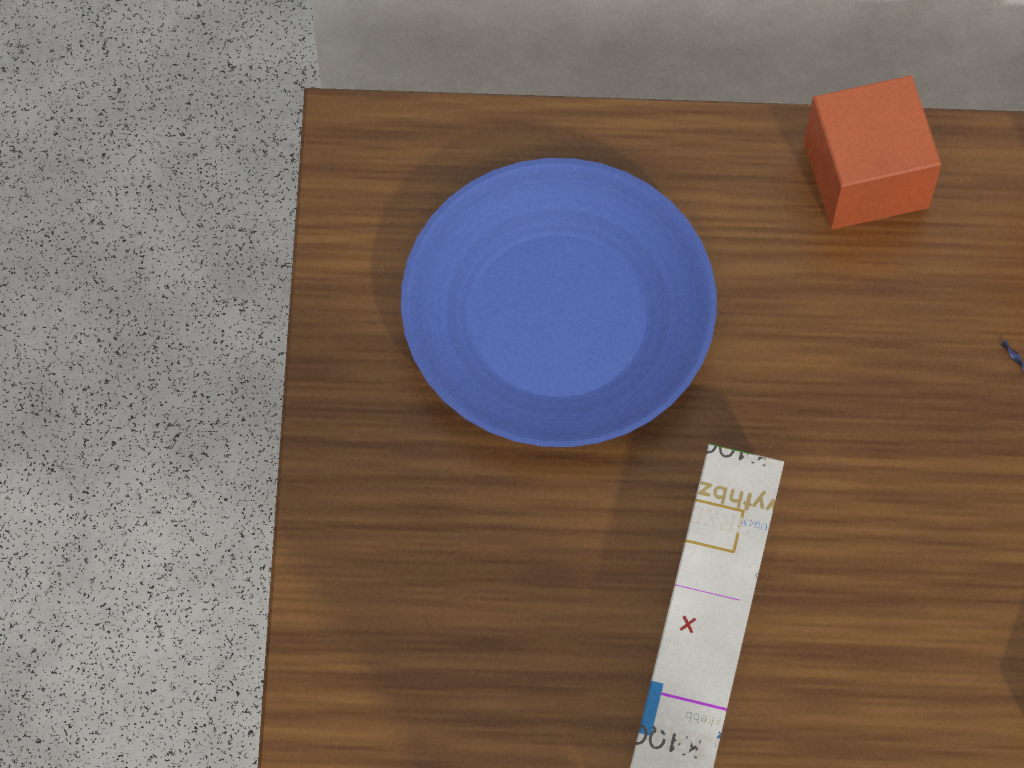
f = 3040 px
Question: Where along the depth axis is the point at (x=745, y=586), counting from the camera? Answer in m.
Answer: 1.48 m

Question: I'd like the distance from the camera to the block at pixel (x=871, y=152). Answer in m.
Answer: 1.57 m

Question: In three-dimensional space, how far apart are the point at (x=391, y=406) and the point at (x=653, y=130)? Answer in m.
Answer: 0.21 m

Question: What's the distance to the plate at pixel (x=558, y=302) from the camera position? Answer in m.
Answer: 1.59 m

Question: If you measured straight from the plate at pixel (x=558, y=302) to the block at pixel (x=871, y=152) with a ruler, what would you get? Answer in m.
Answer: 0.18 m

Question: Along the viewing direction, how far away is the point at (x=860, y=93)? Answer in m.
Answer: 1.58 m

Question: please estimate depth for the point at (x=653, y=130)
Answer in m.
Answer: 1.63 m

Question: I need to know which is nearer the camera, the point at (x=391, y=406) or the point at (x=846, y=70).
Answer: The point at (x=391, y=406)

